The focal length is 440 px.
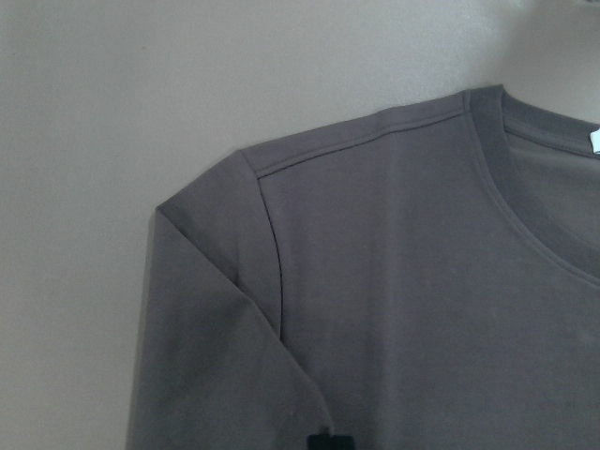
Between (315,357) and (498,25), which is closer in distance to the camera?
(315,357)

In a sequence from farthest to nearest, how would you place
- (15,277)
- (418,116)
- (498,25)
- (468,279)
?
(498,25)
(418,116)
(468,279)
(15,277)

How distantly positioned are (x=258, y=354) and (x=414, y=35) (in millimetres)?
205

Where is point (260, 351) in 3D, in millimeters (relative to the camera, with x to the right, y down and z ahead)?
(-18, 56, 199)

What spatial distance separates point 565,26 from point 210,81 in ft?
0.748

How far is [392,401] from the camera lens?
206 mm

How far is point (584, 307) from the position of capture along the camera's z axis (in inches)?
9.10

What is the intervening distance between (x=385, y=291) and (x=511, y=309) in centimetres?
6.7

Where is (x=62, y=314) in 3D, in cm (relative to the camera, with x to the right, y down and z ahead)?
(-10.9, 4.0, 19.9)

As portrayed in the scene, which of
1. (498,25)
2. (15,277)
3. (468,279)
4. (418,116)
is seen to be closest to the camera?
(15,277)

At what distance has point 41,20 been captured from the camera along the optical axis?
23.4 cm

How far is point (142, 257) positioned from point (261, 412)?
0.091 metres

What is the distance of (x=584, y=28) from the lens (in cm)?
27.9

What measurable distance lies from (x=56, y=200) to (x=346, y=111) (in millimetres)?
156

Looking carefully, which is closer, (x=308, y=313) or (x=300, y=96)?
(x=308, y=313)

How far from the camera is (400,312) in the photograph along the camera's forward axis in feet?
0.714

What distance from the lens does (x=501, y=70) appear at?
0.263 meters

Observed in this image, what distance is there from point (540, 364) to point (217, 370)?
0.161 m

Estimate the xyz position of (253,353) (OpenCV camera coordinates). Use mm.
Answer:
(-21, 57, 198)

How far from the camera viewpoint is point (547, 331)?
225 millimetres

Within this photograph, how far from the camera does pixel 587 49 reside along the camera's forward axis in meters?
0.276

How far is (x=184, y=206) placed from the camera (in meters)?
0.218

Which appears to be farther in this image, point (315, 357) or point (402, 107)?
point (402, 107)
